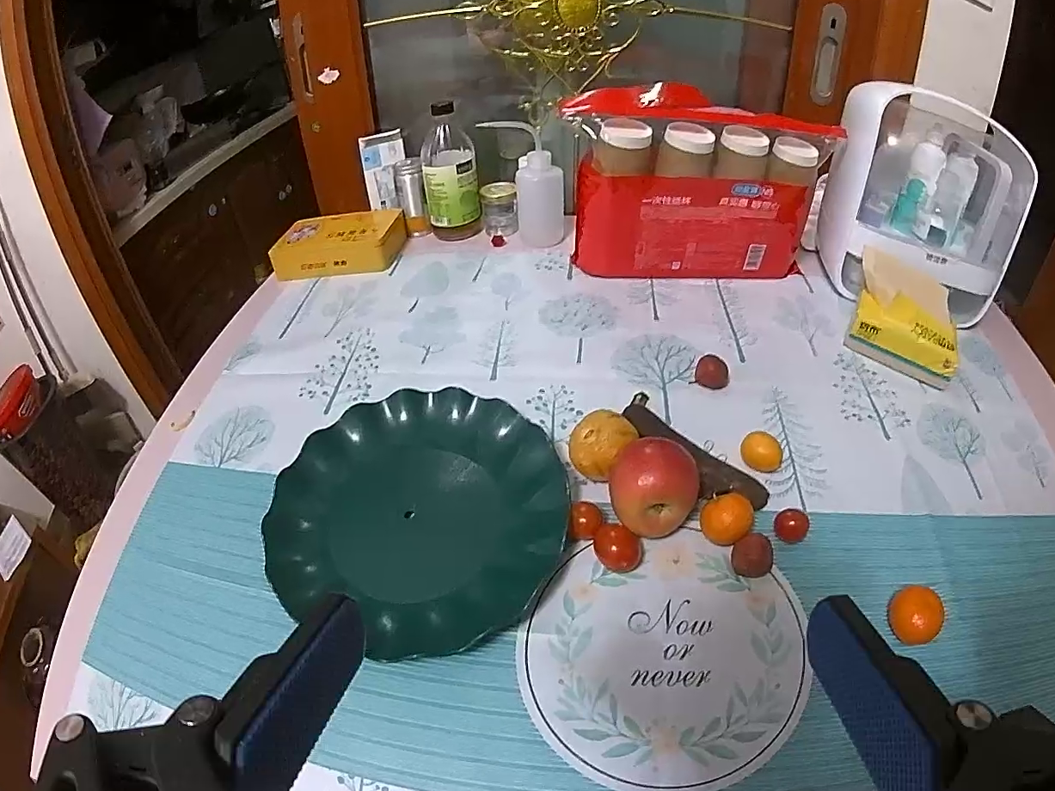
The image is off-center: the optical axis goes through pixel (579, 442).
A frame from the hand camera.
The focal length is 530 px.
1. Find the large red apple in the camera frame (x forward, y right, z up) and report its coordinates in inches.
13.9, 1.9, -0.8
